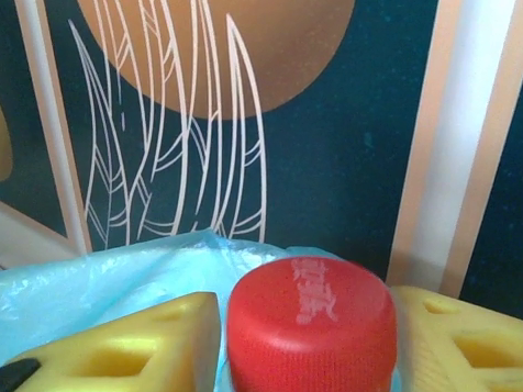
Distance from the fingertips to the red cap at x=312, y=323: 1.0 inches.
